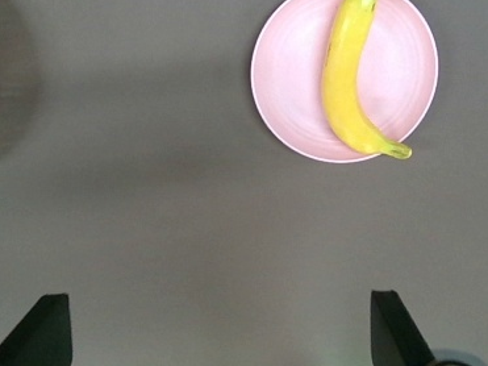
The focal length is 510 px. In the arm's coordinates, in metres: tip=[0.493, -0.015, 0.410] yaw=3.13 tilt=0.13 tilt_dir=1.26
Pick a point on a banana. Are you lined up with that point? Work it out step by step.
Banana: at (349, 120)
Spot straight below the gripper: (254, 84)
Gap right in the image ≈ 0.100 m
Gap up in the image ≈ -0.039 m
Image right, in the arm's axes = (cos(yaw), sin(yaw)) = (cos(3.13), sin(3.13)) = (-1.000, 0.012)
Image up, in the arm's axes = (-sin(yaw), cos(yaw)) = (-0.012, -1.000)
Move = gap right × image right + gap up × image up = 0.100 × (-1.000, 0.012) + (-0.039) × (-0.012, -1.000) = (-0.100, 0.040) m
New position = tip + move = (0.493, -0.015) + (-0.100, 0.040) = (0.393, 0.025) m
Length of the move = √((-0.100)² + 0.040²) = 0.108 m
Lined up (within 0.02 m)? 0.108 ≥ 0.02, so no
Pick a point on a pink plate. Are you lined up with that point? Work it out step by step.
Pink plate: at (399, 66)
Spot straight below the gripper: (254, 84)
Gap right in the image ≈ 0.158 m
Gap up in the image ≈ 0.014 m
Image right, in the arm's axes = (cos(yaw), sin(yaw)) = (cos(3.13), sin(3.13)) = (-1.000, 0.012)
Image up, in the arm's axes = (-sin(yaw), cos(yaw)) = (-0.012, -1.000)
Move = gap right × image right + gap up × image up = 0.158 × (-1.000, 0.012) + 0.014 × (-0.012, -1.000) = (-0.158, -0.012) m
New position = tip + move = (0.493, -0.015) + (-0.158, -0.012) = (0.335, -0.027) m
Length of the move = √((-0.158)² + (-0.012)²) = 0.158 m
Lined up (within 0.02 m)? 0.158 ≥ 0.02, so no
